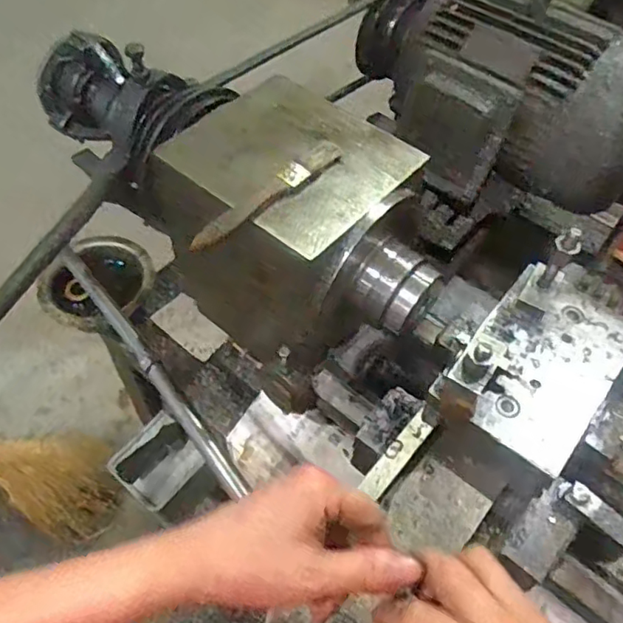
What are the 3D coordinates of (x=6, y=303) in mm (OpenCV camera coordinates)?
(-256, -7, 482)

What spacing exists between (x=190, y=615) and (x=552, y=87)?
118.6 cm

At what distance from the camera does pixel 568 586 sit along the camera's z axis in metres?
0.454

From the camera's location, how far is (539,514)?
1.524 feet

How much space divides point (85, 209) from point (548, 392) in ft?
1.464

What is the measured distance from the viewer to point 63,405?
148.8 centimetres

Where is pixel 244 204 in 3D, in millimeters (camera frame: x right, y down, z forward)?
(-50, -80, 427)

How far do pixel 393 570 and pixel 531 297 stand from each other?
0.305 meters

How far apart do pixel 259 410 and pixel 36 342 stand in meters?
1.073

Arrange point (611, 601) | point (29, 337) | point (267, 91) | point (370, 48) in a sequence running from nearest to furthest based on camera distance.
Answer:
point (611, 601) < point (267, 91) < point (370, 48) < point (29, 337)

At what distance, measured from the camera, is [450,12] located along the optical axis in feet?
2.166

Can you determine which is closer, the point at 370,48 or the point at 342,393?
the point at 342,393

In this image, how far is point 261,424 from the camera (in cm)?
63.4

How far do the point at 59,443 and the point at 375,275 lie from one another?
46.12 inches

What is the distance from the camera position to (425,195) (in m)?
0.730

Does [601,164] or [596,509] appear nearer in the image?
[596,509]

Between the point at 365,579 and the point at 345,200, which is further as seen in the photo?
the point at 345,200

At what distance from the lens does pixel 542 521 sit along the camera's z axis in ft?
1.514

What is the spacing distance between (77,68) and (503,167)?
480 millimetres

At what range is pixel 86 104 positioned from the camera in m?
0.608

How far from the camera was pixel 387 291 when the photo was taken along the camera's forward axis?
45.8 cm

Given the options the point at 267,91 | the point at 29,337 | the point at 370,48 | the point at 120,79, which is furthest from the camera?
the point at 29,337

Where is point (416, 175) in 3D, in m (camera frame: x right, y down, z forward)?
(0.087, -0.112, 0.473)
